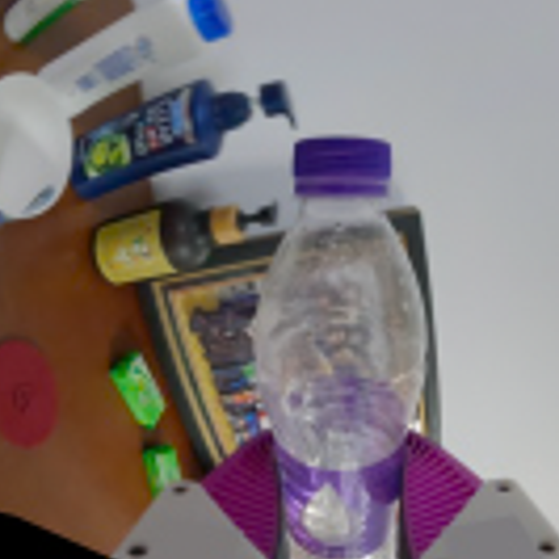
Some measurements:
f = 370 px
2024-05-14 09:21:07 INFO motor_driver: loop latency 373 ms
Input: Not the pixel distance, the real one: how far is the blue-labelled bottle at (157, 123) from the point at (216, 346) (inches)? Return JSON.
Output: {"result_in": 10.6}
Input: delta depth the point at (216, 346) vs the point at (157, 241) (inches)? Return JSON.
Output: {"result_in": 4.7}
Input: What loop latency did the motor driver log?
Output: 373 ms
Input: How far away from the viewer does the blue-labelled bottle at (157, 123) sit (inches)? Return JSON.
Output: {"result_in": 11.5}
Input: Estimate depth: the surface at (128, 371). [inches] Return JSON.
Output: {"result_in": 14.4}
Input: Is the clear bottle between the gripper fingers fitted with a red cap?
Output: No, the cap on that bottle is purple.
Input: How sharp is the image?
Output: Rather blurry and low in detail
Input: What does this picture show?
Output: A gripper with magenta ridged fingers is around a clear plastic bottle, with pump bottles, a framed picture and small green items on a brown surface behind it.
